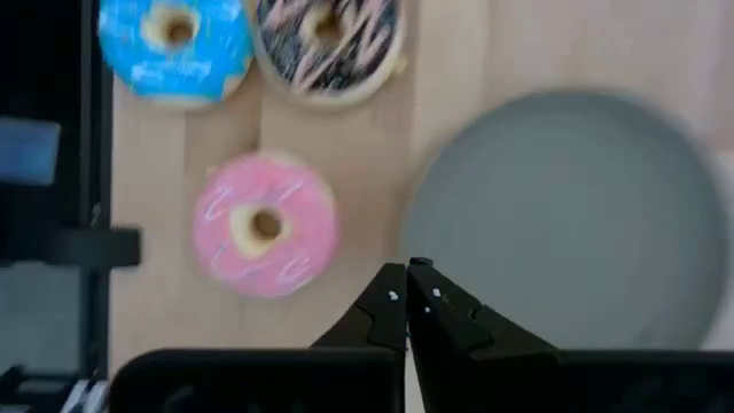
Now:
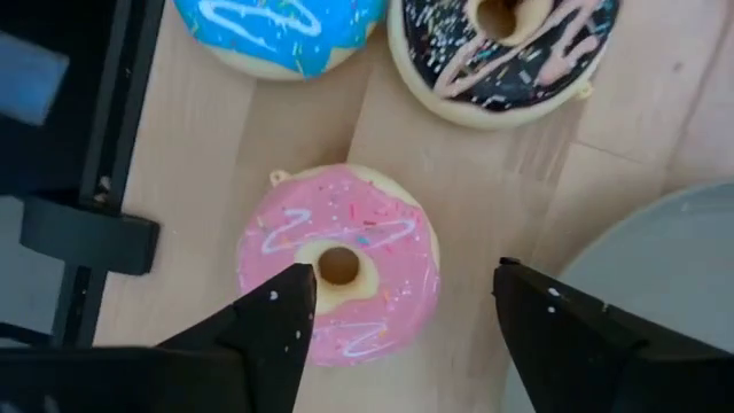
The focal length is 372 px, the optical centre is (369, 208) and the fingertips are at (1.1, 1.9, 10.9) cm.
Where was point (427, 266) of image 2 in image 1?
[319, 206]
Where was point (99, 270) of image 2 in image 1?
[104, 270]
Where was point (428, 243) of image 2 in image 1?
[316, 191]
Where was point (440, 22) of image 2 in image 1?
[282, 50]
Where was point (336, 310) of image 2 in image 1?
[267, 251]
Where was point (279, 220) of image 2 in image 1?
[212, 197]
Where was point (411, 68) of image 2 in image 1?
[275, 80]
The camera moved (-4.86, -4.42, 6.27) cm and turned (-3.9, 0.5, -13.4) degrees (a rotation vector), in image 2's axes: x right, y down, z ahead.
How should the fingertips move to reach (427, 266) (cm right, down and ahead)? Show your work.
Same point in image 1: (319, 206)
Lens distortion: small
With the camera's turn undone = (319, 206) rotated by (3.9, -0.5, 13.4) degrees = (320, 169)
Parallax in x = 320 - 427 = -107 px
Pixels from centre = 320 - 369 = -49 px
Depth = (focal length * move right - pixels from centre * move ahead) / parallax = (372 * (-4.86) - (-49) * 6.27) / (-107) = (-1807.92 - (-307.23)) / (-107) = -1500.69 / (-107) = 14.0 cm
Right of the camera = (x - centre x) * depth / focal length = (427 - 369) * 14.0 / 372 = 2.2 cm
Down from the camera = (y - centre y) * depth / focal length = (266 - 208) * 14.0 / 372 = 2.2 cm
Offset = (right, down, depth) - fingertips = (2.2, 2.2, 14.0) - (1.1, 1.9, 10.9) = (1.1, 0.3, 3.1) cm
Would the fingertips close on that exact spot? no
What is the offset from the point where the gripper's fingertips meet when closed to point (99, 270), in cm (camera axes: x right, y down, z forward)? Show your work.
Same point in image 1: (104, 270)
Lens distortion: small
With the camera's turn undone = (104, 270) rotated by (3.9, -0.5, 13.4) degrees = (96, 181)
Parallax in y = 181 - 270 = -89 px
Pixels from centre = 181 - 208 = -27 px
Depth = (focal length * move down - pixels from centre * move ahead) / parallax = (372 * (-4.42) - (-27) * 6.27) / (-89) = (-1644.24 - (-169.29)) / (-89) = -1474.95 / (-89) = 16.6 cm
Right of the camera: about -12.3 cm
Down from the camera: about 2.8 cm
Offset = (right, down, depth) - fingertips = (-12.3, 2.8, 16.6) - (1.1, 1.9, 10.9) = (-13.4, 0.9, 5.7) cm
Would the fingertips close on that exact spot? no
